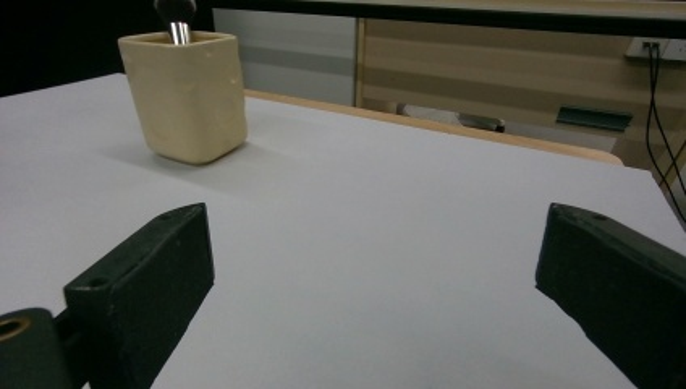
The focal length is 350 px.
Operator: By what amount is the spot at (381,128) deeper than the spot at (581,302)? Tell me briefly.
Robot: 351 millimeters farther.
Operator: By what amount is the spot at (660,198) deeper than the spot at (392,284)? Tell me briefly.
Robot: 94 millimeters farther.
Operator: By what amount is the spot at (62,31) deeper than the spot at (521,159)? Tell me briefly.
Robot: 509 millimeters farther.
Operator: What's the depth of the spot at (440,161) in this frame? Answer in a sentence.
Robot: I'd say 358 millimeters.
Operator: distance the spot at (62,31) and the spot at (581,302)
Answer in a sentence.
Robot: That's roughly 1177 millimeters.
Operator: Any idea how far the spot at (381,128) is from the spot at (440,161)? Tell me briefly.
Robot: Roughly 102 millimeters.
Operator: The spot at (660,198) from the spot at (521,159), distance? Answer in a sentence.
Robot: It's about 116 millimeters.
